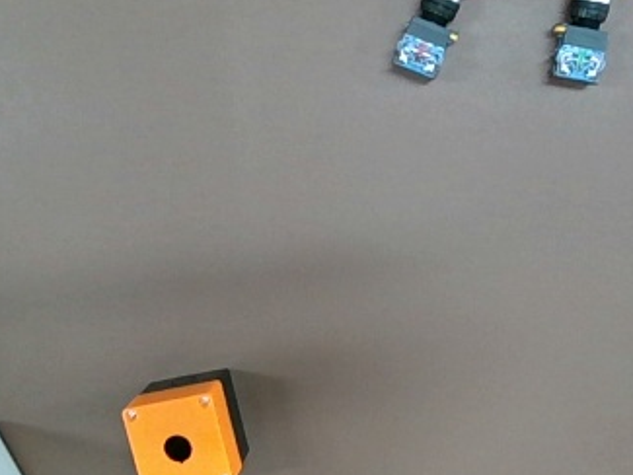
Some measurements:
Operator: Need depth of the surface at (297,234) from the camera. Use cm. Round it.
Robot: 62 centimeters.
Operator: Distance of the surface at (476,442) from the lens, in cm? Round it.
Robot: It's 63 centimeters away.
Operator: What is the depth value of the surface at (80,405), in cm? Round it.
Robot: 66 centimeters.
Operator: I need the actual distance from the surface at (127,366) to the surface at (400,470), not the on-screen one. Use cm. Round it.
Robot: About 25 centimeters apart.
Operator: Where along the depth axis is the surface at (224,355), counting from the camera, in cm? Round it.
Robot: It's roughly 64 centimeters from the lens.
Operator: How far does the surface at (80,405) sit from the surface at (224,355), in cm? Round it.
Robot: About 13 centimeters, straight-line.
